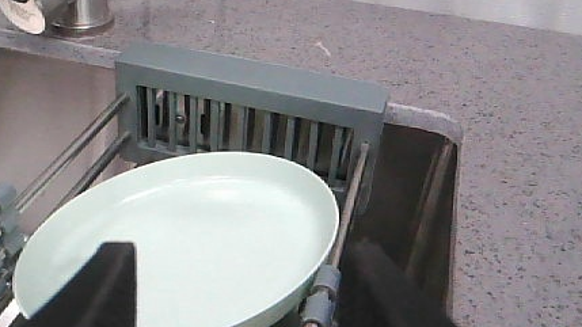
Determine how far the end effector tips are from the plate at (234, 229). Roughly 11.2 inches.
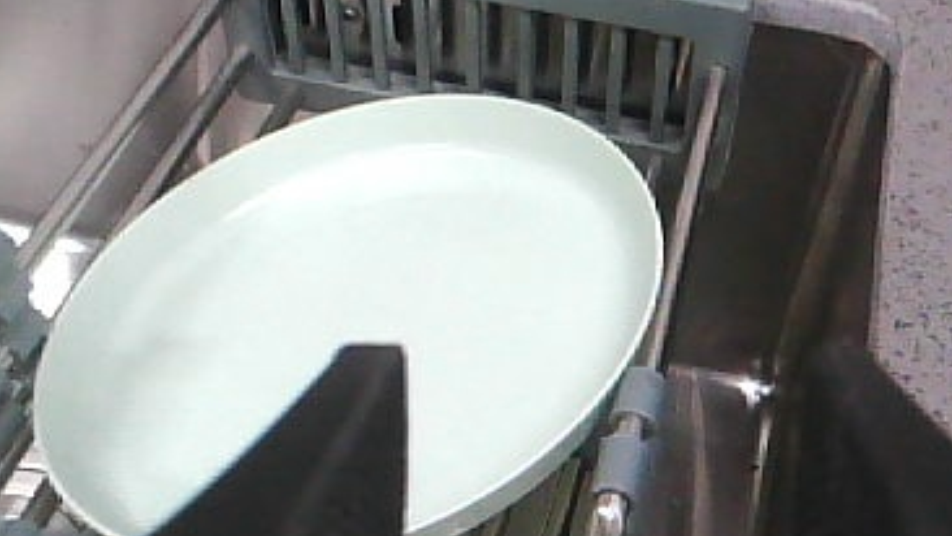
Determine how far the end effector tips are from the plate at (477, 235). Roughly 11.5 inches.
